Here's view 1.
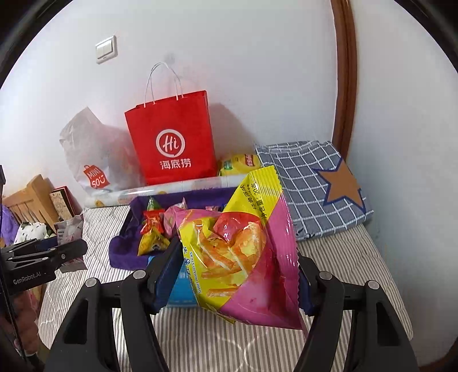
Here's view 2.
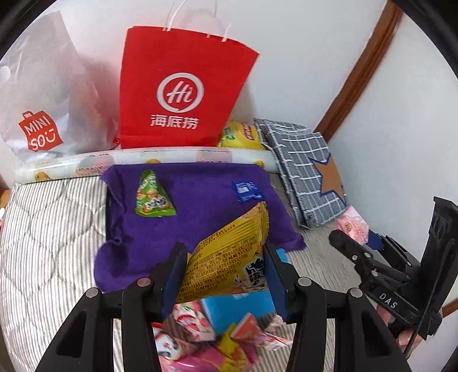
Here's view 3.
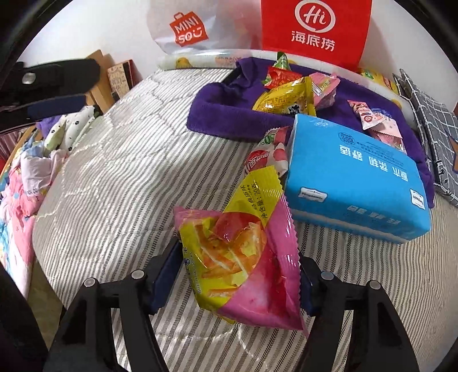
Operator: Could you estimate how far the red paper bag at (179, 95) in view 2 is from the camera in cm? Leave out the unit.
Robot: 29.8
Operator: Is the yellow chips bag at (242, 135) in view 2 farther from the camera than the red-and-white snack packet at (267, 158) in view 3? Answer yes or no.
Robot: yes
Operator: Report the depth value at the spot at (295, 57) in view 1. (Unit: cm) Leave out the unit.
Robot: 40.5
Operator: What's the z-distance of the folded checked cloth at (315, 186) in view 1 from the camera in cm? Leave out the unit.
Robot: 43.8
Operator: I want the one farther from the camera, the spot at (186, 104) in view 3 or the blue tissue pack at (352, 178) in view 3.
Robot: spot at (186, 104) in view 3
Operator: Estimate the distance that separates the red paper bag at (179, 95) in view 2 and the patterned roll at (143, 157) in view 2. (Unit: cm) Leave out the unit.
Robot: 13.3
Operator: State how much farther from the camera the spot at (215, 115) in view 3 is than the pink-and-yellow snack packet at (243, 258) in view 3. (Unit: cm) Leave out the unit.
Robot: 10.3
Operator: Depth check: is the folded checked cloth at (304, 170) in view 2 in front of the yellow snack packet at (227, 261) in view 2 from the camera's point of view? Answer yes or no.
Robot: no
